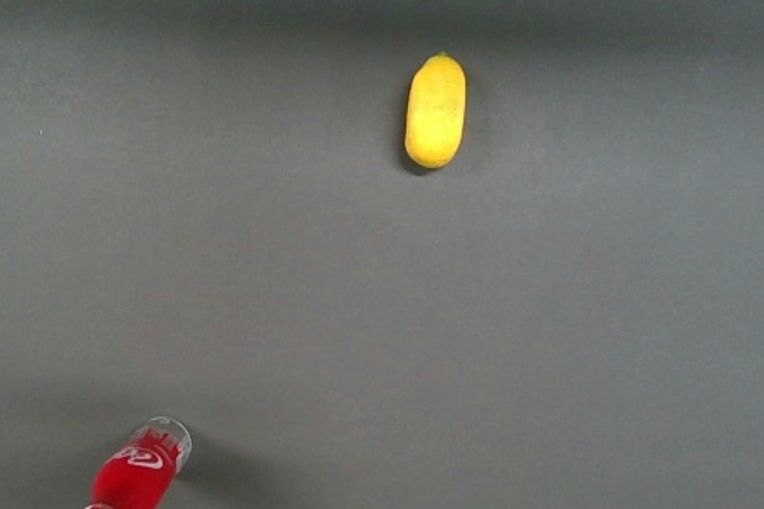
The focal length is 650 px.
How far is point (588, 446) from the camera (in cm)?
60.0
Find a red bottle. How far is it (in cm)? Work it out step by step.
Position in the image: (131, 484)
Endpoints: (105, 463), (153, 508)
Apparent size = √((153 − 105)² + (508 − 463)²) = 66 px
Real size ≈ 5.0 cm
Distance from the camera = focal length × real size / apparent size = 650 × 5.0 / 66 = 49.2 cm
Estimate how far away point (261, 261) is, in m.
0.58
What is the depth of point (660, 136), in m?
0.55
